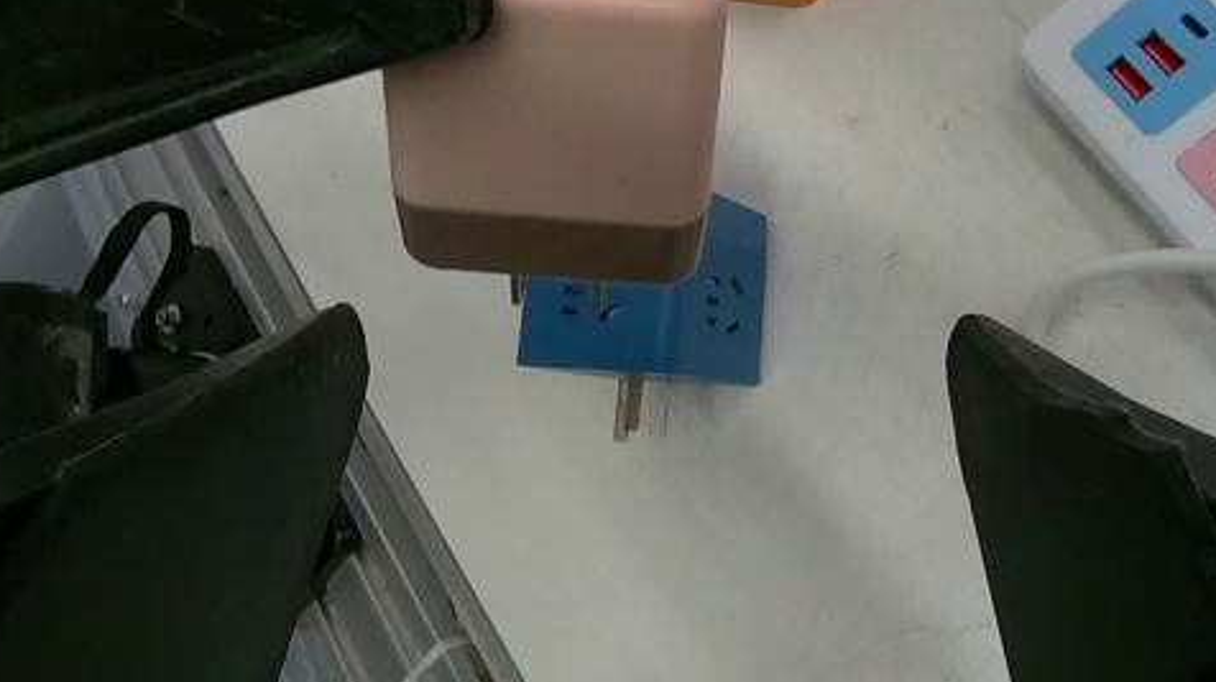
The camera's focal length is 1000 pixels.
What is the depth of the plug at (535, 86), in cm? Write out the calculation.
Physical size: about 3.6 cm
Edge pixels: (387, 73), (715, 102)
Size in the image = sqrt((715 - 387)^2 + (102 - 73)^2) = 329 px
Distance from the camera = focal length * physical size / size in the image = 1000 * 3.6 / 329 = 10.9 cm
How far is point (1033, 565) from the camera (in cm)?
11.5
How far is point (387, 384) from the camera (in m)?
0.432
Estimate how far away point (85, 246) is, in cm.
59.1
